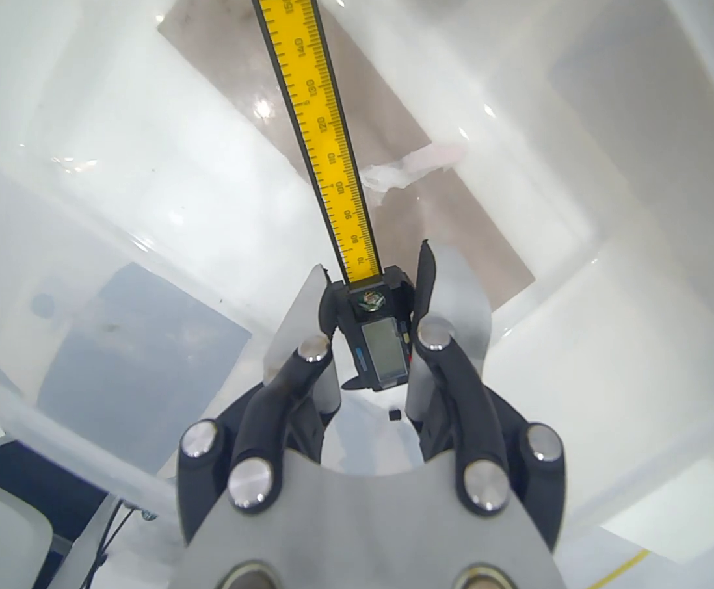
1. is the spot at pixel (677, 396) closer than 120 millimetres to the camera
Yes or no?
no
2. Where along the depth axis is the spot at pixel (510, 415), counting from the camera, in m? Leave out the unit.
0.076
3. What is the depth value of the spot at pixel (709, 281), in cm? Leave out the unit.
17.0
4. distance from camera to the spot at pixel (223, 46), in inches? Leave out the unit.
5.0
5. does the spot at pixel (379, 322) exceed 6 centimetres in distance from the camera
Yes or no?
yes
